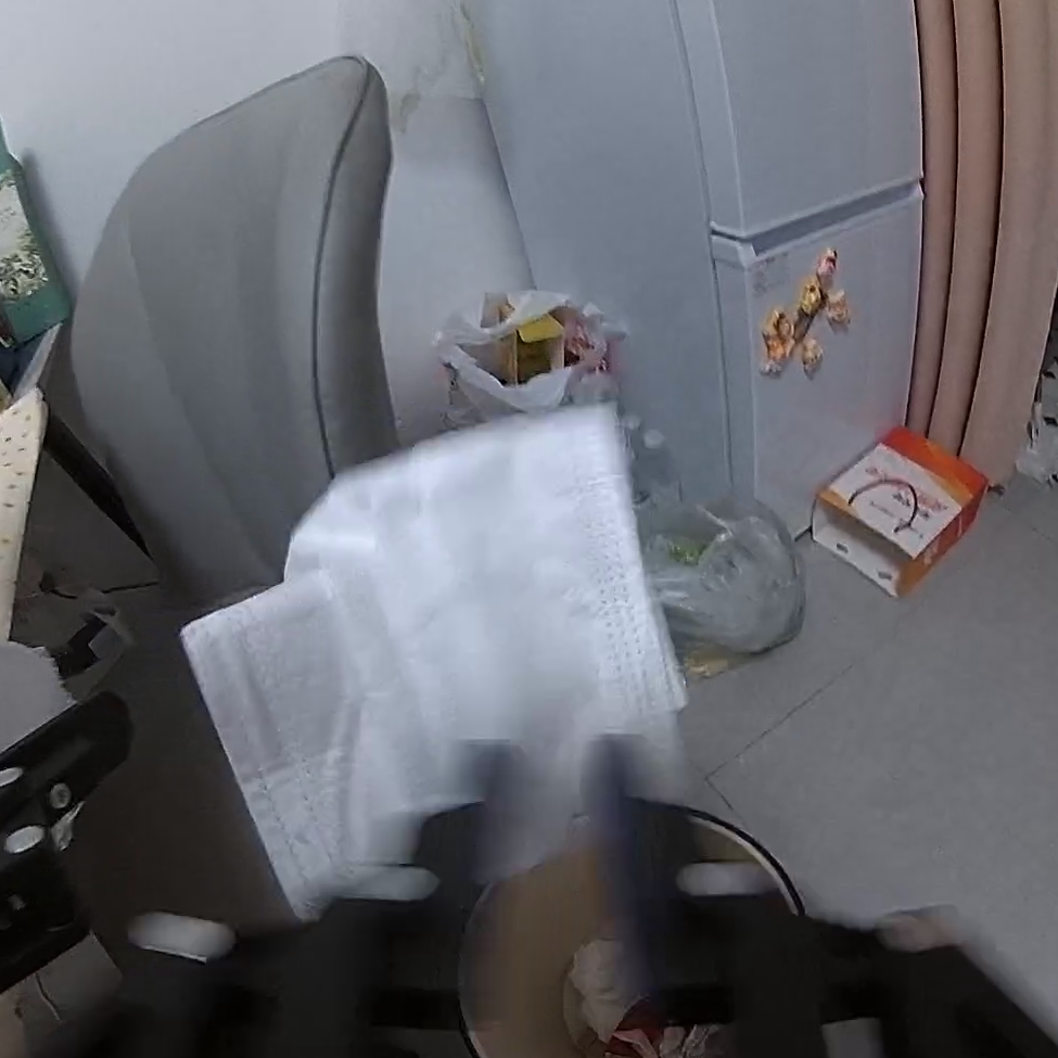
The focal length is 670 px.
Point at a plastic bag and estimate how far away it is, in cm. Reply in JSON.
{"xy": [722, 566], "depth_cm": 83.3}
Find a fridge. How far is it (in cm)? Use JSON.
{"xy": [655, 165], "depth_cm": 69.3}
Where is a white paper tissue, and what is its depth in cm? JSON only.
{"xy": [463, 590], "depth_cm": 12.5}
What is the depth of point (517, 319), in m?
1.05
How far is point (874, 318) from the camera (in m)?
0.88
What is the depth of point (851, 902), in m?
0.72
